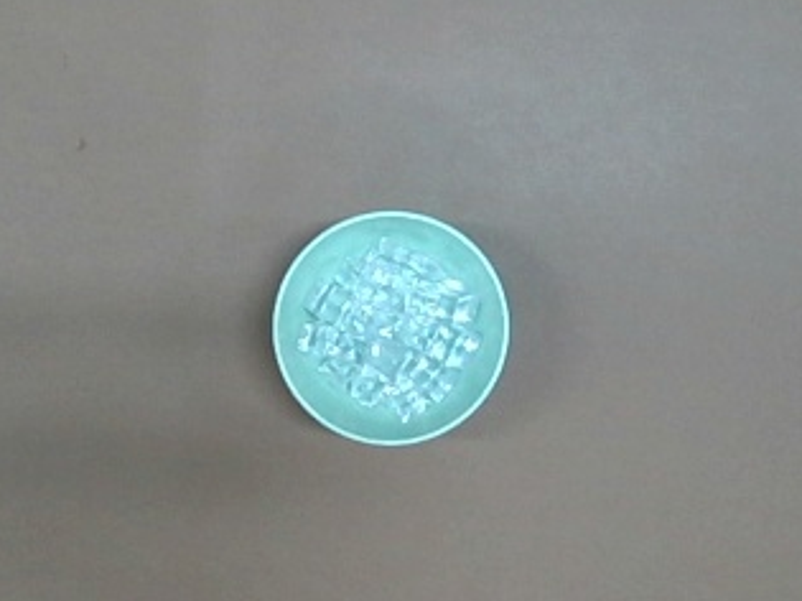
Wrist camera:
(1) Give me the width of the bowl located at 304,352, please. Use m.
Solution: Roughly 0.140 m
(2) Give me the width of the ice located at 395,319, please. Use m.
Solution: Roughly 0.097 m
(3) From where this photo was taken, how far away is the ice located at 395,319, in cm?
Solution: Roughly 59.9 cm
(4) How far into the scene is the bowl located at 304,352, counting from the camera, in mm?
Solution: Roughly 593 mm
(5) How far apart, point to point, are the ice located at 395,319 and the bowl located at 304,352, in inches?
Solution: Roughly 2.3 in
